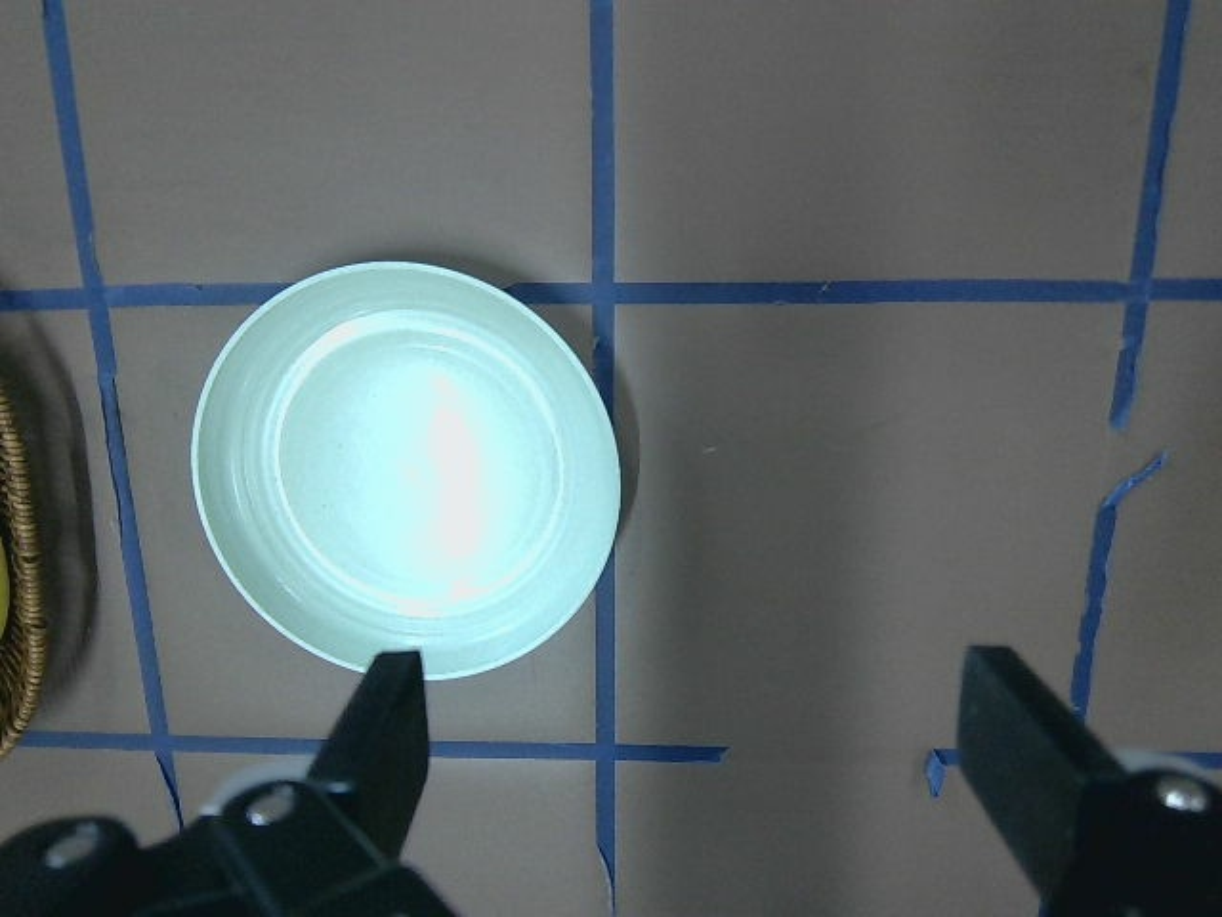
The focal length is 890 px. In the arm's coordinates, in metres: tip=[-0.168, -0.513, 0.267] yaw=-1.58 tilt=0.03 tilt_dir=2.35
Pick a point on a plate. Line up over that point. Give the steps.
Plate: at (405, 467)
Going straight down, the gripper lands at: (676, 409)
Gap right in the image ~ -0.129 m
Gap up in the image ~ -0.025 m
Image right, in the arm's axes = (cos(yaw), sin(yaw)) = (cos(-1.58), sin(-1.58)) = (-0.009, -1.000)
Image up, in the arm's axes = (-sin(yaw), cos(yaw)) = (1.000, -0.009)
Move = gap right * image right + gap up * image up = -0.129 * (-0.009, -1.000) + (-0.025) * (1.000, -0.009) = (-0.024, 0.129) m
New position = tip + move = (-0.168, -0.513) + (-0.024, 0.129) = (-0.192, -0.384) m
Length of the move = sqrt((-0.024)**2 + 0.129**2) = 0.131 m
Lined up before the move (within 0.02 m)? 0.131 >= 0.02, so no
